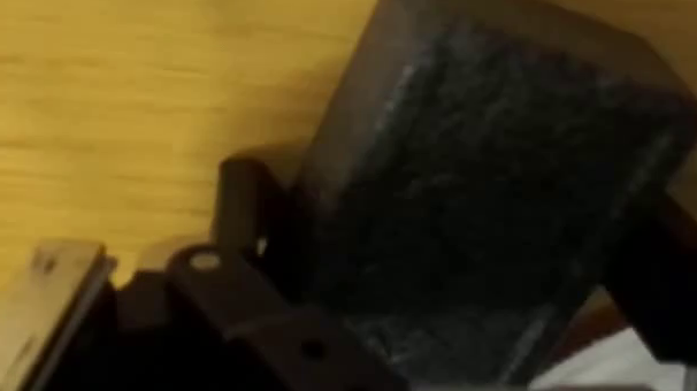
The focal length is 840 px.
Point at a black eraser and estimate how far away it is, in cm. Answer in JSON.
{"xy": [502, 145], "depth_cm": 12.8}
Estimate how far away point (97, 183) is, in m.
0.166
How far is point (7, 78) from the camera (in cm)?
15.4
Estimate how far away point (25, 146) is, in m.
0.161
